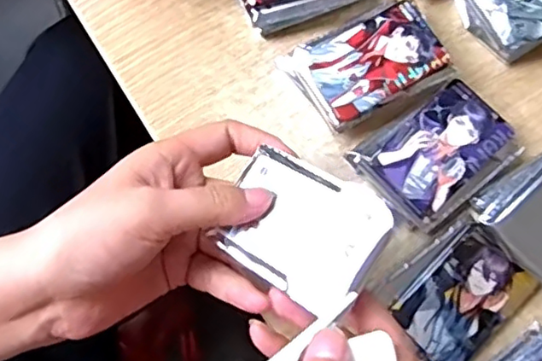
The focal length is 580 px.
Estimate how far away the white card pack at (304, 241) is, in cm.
30.3
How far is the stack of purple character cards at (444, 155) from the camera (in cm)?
39.3
